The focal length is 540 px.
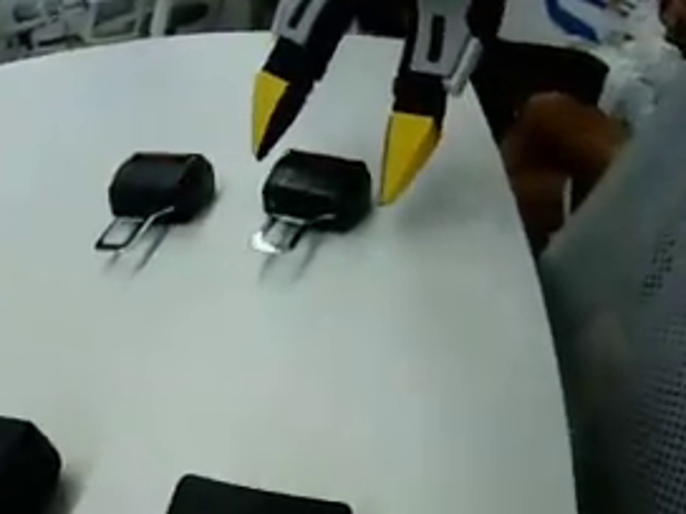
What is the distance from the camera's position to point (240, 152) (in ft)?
1.156

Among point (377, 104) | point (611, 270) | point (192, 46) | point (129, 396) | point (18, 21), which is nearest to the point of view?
point (129, 396)

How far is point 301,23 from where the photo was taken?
0.923ft

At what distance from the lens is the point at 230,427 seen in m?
0.181

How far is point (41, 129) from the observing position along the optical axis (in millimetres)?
402

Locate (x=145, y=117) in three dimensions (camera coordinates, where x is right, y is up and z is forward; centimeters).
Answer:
(-15.5, 12.2, 41.1)

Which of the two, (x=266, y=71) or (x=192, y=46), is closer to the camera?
(x=266, y=71)

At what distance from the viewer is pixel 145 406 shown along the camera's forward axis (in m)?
0.184

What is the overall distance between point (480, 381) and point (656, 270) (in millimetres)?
95

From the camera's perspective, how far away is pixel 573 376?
23.6 cm

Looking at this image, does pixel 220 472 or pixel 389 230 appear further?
pixel 389 230

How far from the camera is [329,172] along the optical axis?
28.9cm

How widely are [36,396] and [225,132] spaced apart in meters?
0.248

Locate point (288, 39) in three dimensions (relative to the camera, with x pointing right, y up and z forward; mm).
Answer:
(-24, 124, 284)

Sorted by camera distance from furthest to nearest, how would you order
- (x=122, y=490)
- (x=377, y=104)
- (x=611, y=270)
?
(x=377, y=104) > (x=611, y=270) > (x=122, y=490)

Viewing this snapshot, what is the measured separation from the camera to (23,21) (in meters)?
2.791

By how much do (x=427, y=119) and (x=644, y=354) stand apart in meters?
0.146

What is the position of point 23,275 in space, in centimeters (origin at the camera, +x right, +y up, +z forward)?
(-16.3, -0.3, 24.3)

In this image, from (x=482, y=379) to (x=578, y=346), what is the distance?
0.068 meters

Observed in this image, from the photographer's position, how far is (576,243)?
271mm

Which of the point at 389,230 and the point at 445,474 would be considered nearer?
the point at 445,474

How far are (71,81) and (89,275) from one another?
1.254 ft

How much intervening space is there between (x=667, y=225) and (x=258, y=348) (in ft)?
0.614
